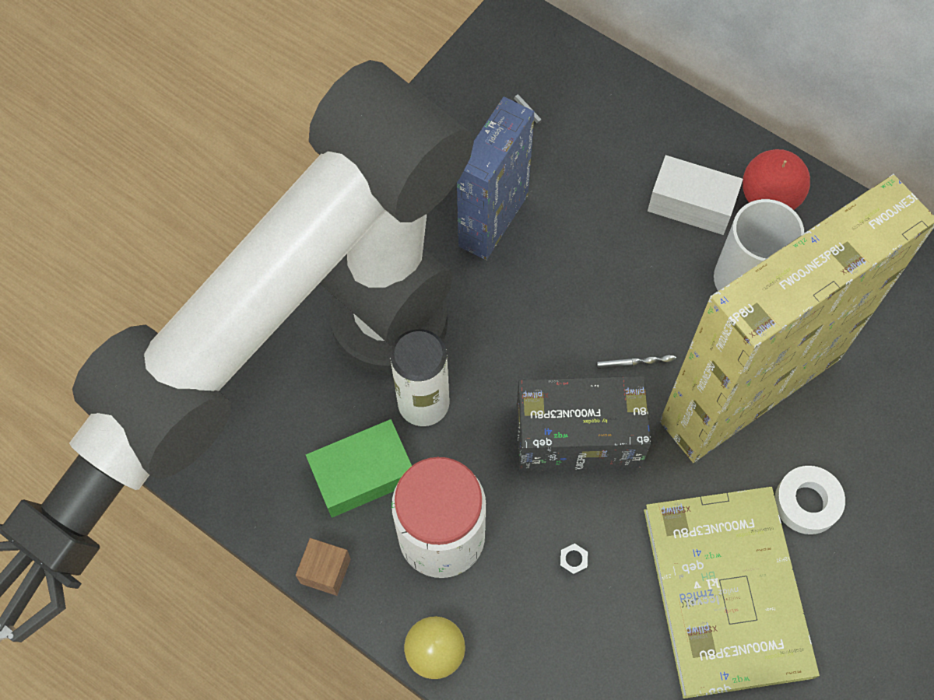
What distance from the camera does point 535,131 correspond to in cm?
140.8

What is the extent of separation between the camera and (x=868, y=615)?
3.908ft

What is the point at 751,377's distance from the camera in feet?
3.514

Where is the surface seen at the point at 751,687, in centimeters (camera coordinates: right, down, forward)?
(26.8, 31.8, 116.5)

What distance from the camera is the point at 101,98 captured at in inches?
89.51

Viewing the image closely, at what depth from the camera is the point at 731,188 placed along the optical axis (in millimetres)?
1328

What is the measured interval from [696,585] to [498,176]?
17.31 inches

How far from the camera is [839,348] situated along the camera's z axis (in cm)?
123.6

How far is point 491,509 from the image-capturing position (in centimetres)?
123.5

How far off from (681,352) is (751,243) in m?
0.144

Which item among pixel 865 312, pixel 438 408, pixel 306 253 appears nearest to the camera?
pixel 306 253

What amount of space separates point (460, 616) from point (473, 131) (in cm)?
54.9

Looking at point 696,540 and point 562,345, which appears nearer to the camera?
point 696,540

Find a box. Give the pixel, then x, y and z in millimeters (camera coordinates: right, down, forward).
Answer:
[495, 178], at (28, -168, 1209)

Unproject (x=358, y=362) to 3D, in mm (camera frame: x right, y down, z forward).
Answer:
(-112, 13, 1277)

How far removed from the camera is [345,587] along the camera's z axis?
1205 millimetres

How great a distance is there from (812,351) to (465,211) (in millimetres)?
373

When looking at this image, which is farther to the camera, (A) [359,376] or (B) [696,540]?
(A) [359,376]
